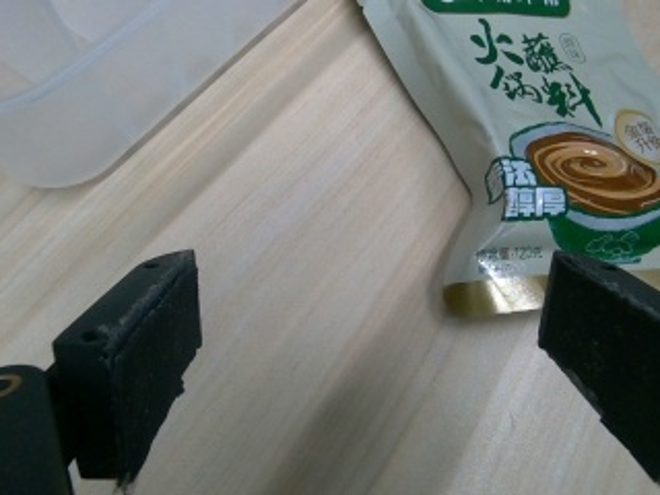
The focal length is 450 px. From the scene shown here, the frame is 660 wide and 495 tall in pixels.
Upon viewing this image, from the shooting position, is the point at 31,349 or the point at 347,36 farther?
the point at 347,36

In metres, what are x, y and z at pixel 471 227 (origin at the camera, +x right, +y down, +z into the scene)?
(0.047, -0.007, 0.150)

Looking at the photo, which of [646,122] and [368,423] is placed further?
[646,122]

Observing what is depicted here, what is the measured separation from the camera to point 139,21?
4.74 inches

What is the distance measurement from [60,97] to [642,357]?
138mm

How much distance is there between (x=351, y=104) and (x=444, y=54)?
0.039 meters

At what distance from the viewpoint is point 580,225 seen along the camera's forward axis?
144 mm

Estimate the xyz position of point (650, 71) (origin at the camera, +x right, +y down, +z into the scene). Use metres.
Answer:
(0.142, -0.078, 0.196)

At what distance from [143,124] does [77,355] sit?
10.9 centimetres

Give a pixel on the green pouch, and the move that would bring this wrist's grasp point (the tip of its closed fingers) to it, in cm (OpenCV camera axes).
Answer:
(564, 133), offset (7.5, -4.9, 4.8)

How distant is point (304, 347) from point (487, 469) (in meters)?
0.065

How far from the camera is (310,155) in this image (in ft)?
0.551

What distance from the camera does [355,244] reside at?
0.510ft

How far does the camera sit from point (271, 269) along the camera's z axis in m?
0.149

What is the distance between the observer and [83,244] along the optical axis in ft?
0.484

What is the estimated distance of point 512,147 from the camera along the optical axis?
5.77 inches

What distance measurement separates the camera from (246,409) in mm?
132
